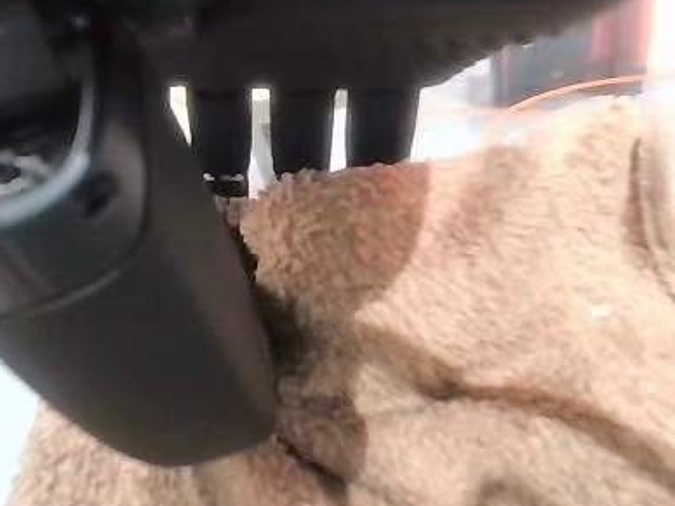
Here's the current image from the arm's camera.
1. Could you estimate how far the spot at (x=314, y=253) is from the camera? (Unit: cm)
9.7 centimeters
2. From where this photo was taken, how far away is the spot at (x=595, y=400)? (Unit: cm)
9.7 centimeters
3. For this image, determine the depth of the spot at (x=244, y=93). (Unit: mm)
104 millimeters
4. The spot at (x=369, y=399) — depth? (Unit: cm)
9.7 centimeters
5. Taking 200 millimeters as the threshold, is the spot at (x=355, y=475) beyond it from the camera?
no
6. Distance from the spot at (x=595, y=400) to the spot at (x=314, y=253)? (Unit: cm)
5.2 centimeters
